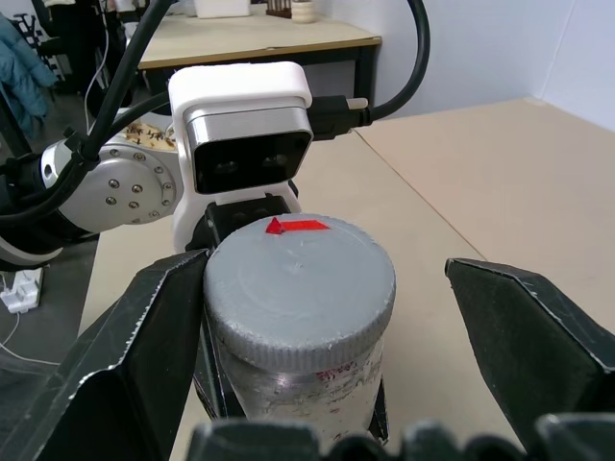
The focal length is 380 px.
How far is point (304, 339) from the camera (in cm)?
7.6
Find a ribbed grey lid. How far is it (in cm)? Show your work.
Position in the image: (300, 300)
Opposite edges: (206, 293), (394, 293)
Span in the image = 394 - 206 = 188 px
Actual span ~ 4.4 cm
Depth = focal length * actual span / span in the image = 380 * 4.4 / 188 = 8.9 cm
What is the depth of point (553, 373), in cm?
6.5
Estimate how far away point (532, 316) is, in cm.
6.9
